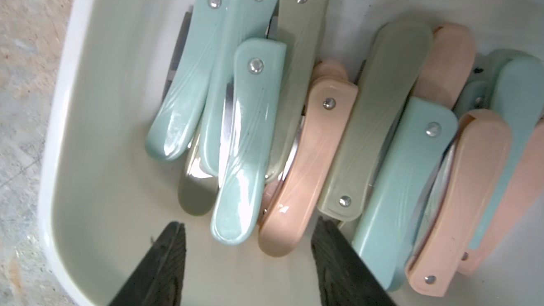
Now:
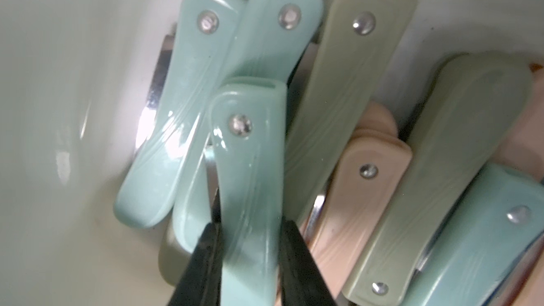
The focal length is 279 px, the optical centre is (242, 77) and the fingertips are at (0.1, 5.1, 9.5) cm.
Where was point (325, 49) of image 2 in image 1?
[281, 14]
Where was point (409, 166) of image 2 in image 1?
[357, 98]
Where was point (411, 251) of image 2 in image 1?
[364, 168]
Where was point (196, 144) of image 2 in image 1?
[209, 89]
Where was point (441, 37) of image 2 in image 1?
[375, 11]
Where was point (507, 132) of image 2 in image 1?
[419, 71]
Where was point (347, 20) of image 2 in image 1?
out of view
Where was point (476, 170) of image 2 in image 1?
[403, 102]
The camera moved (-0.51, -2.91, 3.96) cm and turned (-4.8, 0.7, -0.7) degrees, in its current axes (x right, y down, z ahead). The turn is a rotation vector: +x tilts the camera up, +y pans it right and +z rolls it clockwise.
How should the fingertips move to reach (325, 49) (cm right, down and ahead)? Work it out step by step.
In image 1: (281, 14)
Lens distortion: small
Corrected for the turn = (281, 14) rotated by (4.8, -0.7, 0.7) degrees = (279, -10)
Parallax in y = -10 - 49 = -59 px
Pixels from centre = -10 - 77 = -87 px
Depth = (focal length * move down - pixels from centre * move ahead) / parallax = (279 * (-2.91) - (-87) * 3.96) / (-59) = (-811.89 - (-344.52)) / (-59) = -467.37 / (-59) = 7.9 cm
Right of the camera = (x - centre x) * depth / focal length = (325 - 242) * 7.9 / 279 = 2.4 cm
Down from the camera = (y - centre y) * depth / focal length = (49 - 77) * 7.9 / 279 = -0.8 cm
From the fingertips = (right, down, depth) - fingertips = (2.4, -0.8, 7.9) - (0.1, 5.1, 9.5) = (2.3, -5.9, -1.6) cm
Between the fingers? no
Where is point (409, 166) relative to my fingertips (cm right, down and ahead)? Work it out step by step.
In image 1: (357, 98)
Lens distortion: small
Corrected for the turn = (357, 98) rotated by (4.8, -0.7, 0.7) degrees = (353, 76)
Parallax in y = 76 - 166 = -90 px
Pixels from centre = 76 - 77 = -1 px
Depth = (focal length * move down - pixels from centre * move ahead) / parallax = (279 * (-2.91) - (-1) * 3.96) / (-90) = (-811.89 - (-3.96)) / (-90) = -807.93 / (-90) = 9.0 cm
Right of the camera: about 5.4 cm
Down from the camera: about 2.7 cm
From the fingertips = (right, down, depth) - fingertips = (5.4, 2.7, 9.0) - (0.1, 5.1, 9.5) = (5.3, -2.4, -0.5) cm
Between the fingers? no
